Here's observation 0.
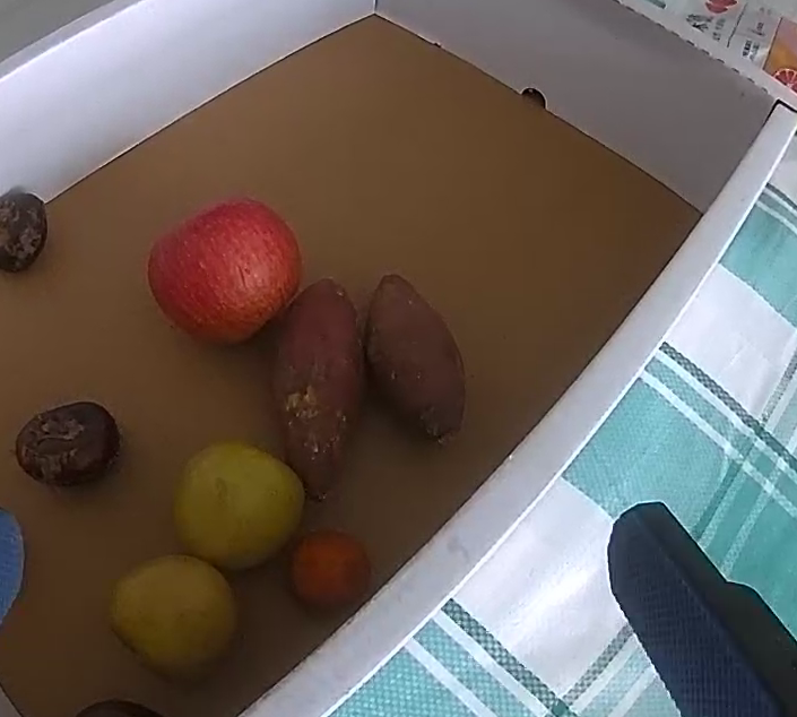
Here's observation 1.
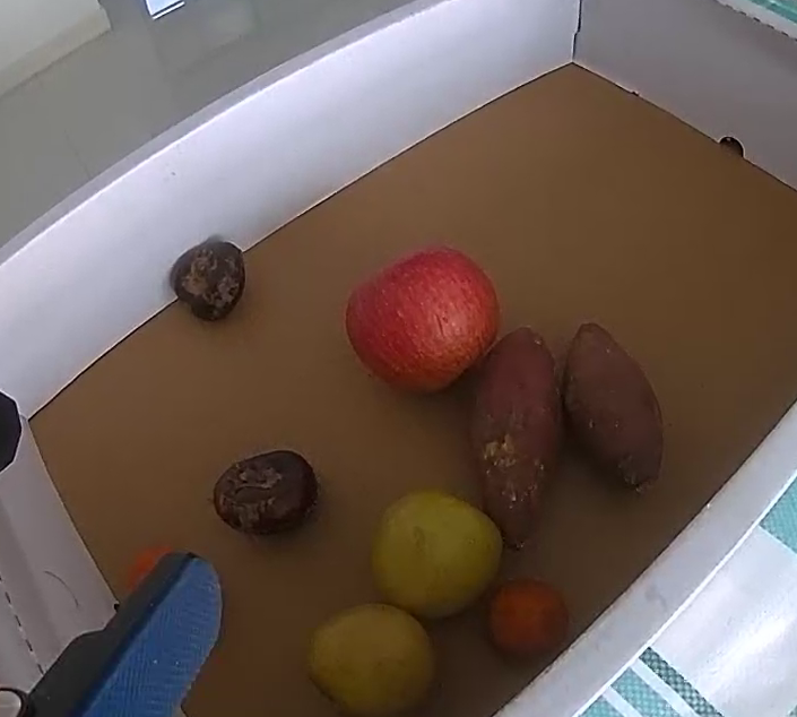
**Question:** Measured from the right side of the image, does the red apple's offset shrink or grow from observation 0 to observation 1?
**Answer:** shrink

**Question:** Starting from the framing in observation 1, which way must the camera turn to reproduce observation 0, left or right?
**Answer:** right

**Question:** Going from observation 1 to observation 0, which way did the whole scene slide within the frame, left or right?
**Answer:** left

